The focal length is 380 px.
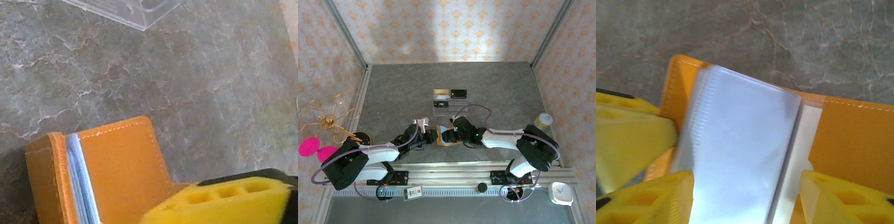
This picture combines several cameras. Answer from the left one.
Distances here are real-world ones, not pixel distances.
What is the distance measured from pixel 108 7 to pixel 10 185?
137mm

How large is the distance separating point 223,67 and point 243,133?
2.61 inches

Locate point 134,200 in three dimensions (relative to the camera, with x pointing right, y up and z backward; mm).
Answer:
(-7, -43, -185)

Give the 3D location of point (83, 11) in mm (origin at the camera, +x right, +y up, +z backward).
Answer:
(-38, 57, -220)

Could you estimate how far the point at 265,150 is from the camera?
0.425 metres

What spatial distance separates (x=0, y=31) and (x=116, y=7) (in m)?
0.100

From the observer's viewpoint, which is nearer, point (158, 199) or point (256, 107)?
point (158, 199)

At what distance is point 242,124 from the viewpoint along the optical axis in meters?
0.386

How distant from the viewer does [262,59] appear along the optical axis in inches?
20.15

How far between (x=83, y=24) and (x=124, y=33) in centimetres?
4.1

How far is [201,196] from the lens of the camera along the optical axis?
0.558 feet

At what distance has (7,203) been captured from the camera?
0.140 metres

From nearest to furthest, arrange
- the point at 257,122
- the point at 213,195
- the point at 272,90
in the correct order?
the point at 213,195
the point at 257,122
the point at 272,90

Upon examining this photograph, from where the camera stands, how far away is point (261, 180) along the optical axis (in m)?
0.172

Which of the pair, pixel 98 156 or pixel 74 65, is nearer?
pixel 98 156

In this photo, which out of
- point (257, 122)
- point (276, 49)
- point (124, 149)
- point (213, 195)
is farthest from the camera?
point (276, 49)

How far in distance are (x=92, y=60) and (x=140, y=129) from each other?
0.048 metres

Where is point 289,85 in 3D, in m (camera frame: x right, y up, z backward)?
(0.200, 0.036, -0.596)

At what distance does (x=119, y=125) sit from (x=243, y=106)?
0.236 metres

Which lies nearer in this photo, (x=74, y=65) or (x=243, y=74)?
(x=74, y=65)

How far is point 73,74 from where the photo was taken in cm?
19.6

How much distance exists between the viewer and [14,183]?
145 mm

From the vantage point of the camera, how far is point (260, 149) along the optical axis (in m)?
0.414
